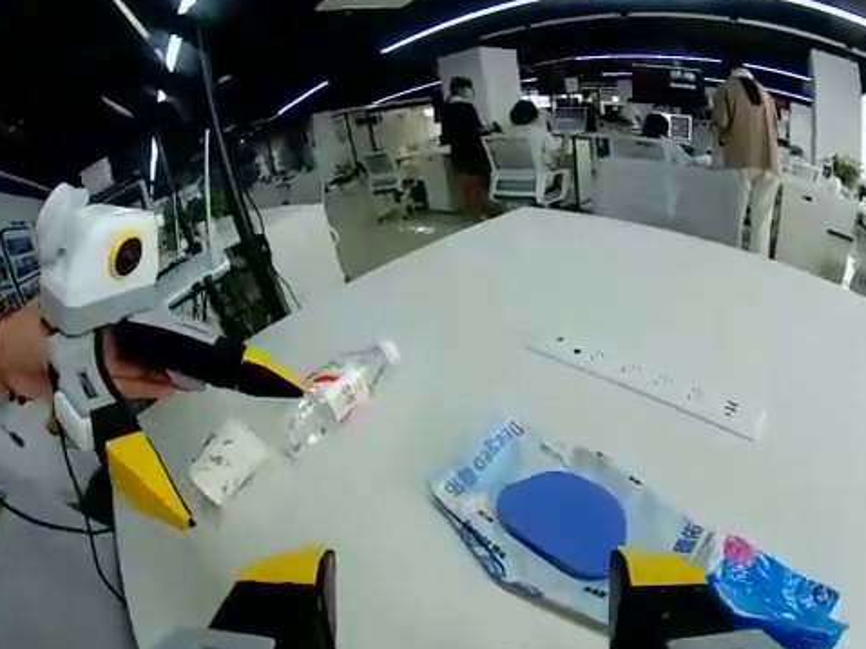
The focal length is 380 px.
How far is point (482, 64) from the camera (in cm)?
373.5
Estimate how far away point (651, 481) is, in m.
0.295
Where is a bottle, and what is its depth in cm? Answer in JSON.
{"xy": [345, 383], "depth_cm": 39.6}
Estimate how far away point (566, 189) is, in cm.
280.2
